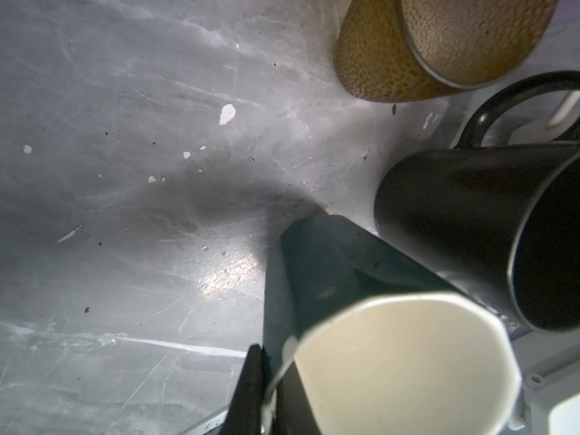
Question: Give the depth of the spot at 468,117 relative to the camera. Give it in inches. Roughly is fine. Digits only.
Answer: 8

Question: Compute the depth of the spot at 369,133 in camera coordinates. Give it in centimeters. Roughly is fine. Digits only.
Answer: 18

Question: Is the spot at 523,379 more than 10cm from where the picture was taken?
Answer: yes

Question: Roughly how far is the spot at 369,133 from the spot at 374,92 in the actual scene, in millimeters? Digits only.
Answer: 45

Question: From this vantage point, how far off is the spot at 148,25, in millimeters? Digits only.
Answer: 136

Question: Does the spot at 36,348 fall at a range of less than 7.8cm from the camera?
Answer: no

